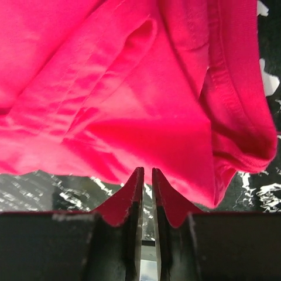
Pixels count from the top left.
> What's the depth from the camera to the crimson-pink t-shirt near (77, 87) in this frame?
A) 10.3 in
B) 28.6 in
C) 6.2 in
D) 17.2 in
C
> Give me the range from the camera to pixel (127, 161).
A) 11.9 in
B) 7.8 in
B
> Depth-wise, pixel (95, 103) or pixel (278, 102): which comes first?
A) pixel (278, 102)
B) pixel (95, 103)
A
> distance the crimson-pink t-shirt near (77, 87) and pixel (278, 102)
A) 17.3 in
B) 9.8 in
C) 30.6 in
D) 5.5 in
D
